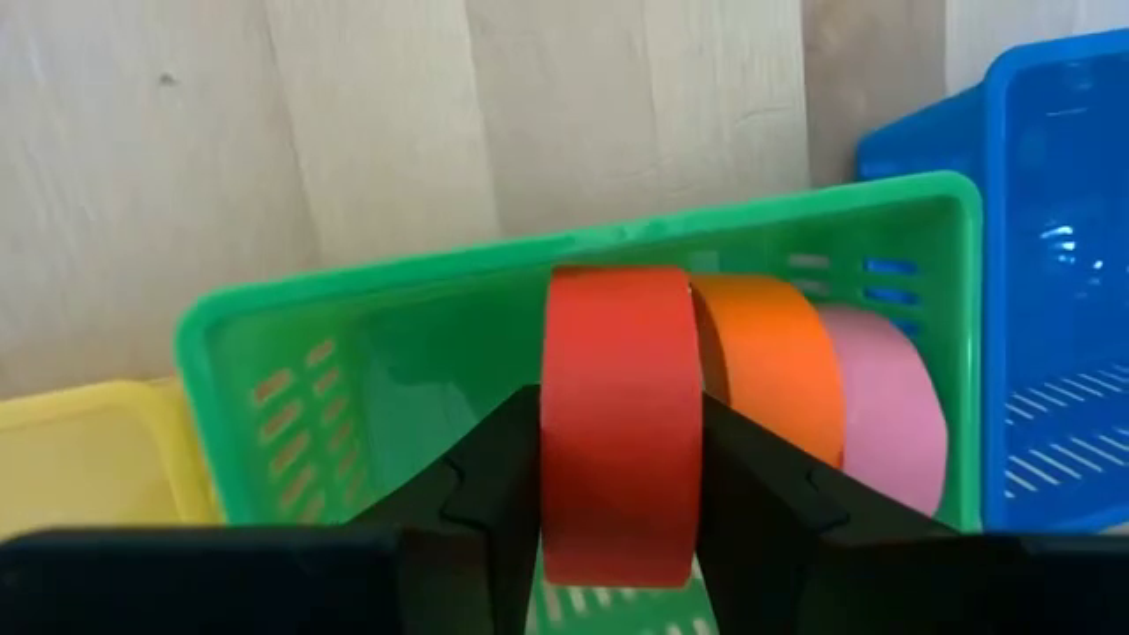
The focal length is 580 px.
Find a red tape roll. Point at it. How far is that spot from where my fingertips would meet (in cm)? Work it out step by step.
Where the fingertips would meet: pixel (618, 415), depth ≈ 10.9 cm
Red tape roll: pixel (621, 376), depth ≈ 8.8 cm
Ahead = object depth - fingertip depth = 8.8 - 10.9 = -2.1 cm
Right of the fingertips ≈ -0.1 cm
Down from the fingertips ≈ -1.0 cm
Straight-line distance = √(ahead² + right² + down²) = √((-2.1)² + (-0.1)² + (-1.0)²) = 2.3 cm
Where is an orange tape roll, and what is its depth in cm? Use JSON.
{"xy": [770, 369], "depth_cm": 11.4}
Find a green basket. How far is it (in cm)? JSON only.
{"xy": [350, 364], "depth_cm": 15.3}
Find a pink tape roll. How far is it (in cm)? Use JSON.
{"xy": [895, 434], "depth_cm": 12.9}
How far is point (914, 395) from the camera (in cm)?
13.1
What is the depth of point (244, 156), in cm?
14.9
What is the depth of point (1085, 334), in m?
0.206
